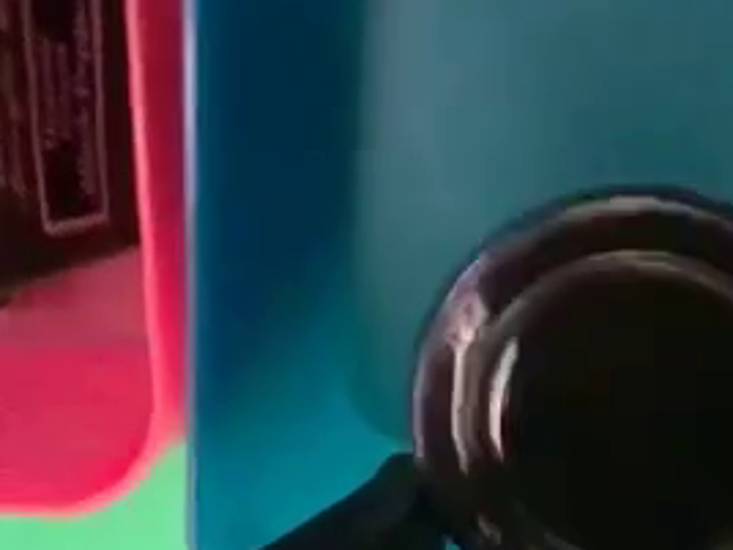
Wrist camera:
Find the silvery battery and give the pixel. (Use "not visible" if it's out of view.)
not visible

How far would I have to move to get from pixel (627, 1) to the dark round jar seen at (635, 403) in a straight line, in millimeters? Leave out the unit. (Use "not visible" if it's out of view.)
120

